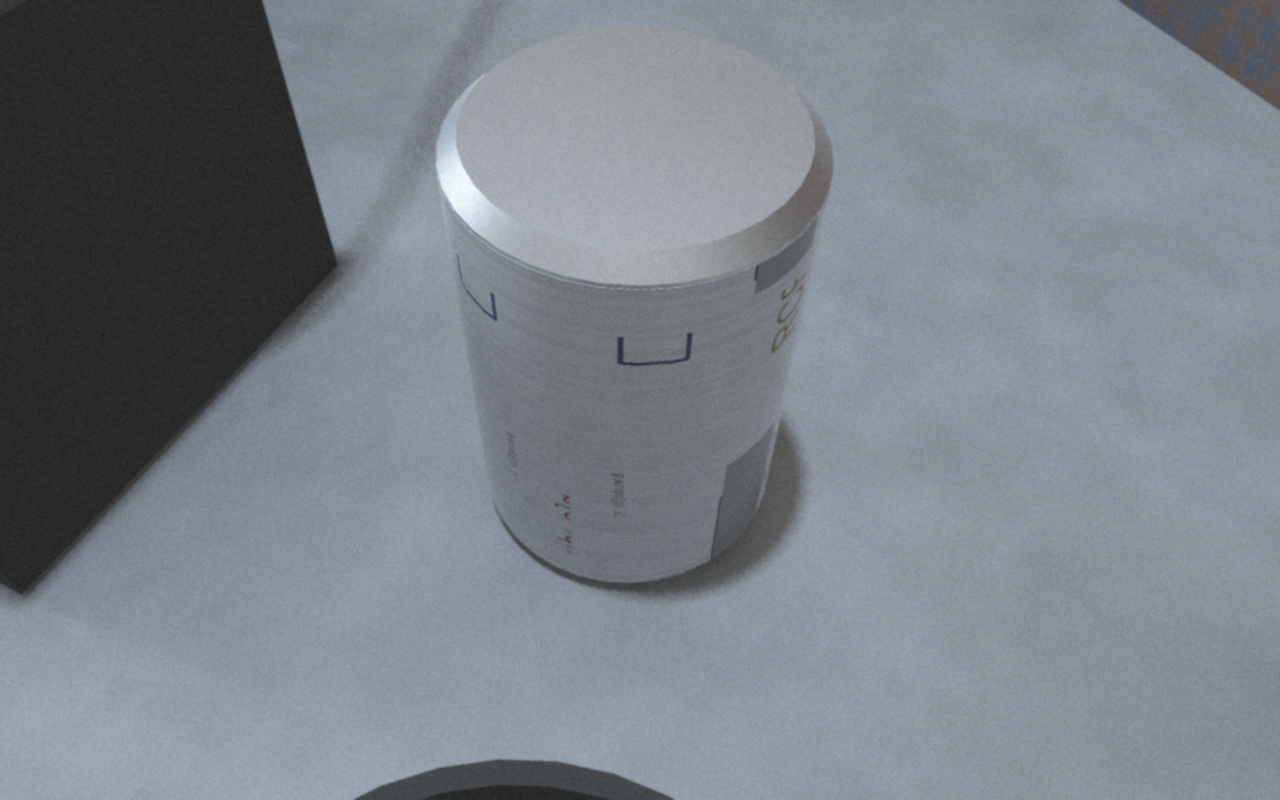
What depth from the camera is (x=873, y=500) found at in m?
0.27

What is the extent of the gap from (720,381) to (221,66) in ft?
0.48

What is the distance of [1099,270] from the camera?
32.6 centimetres

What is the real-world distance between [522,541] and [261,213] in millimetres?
114

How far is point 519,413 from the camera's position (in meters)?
0.21

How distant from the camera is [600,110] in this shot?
7.52 inches

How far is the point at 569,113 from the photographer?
19.0 cm

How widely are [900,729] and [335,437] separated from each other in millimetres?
163

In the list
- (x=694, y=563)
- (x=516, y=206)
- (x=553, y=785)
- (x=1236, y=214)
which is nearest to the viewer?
(x=553, y=785)

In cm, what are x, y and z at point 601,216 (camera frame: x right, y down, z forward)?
(-0.7, -3.1, 17.3)

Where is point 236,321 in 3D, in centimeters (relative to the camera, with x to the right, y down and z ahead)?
(-11.1, -2.2, 28.1)

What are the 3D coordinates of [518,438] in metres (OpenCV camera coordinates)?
(-0.026, 0.008, 0.216)

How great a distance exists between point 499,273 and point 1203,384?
0.735 feet

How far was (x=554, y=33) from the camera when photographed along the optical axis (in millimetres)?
402

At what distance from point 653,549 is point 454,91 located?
216 mm

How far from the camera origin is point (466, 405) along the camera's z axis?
11.26 inches

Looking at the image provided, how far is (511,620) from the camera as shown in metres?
0.25

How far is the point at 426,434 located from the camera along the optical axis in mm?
279

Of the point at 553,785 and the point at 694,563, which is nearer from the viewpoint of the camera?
the point at 553,785

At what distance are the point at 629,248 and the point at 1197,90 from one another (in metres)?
0.32

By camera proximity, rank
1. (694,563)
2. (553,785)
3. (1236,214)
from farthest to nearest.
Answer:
(1236,214) → (694,563) → (553,785)

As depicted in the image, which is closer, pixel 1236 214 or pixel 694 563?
pixel 694 563
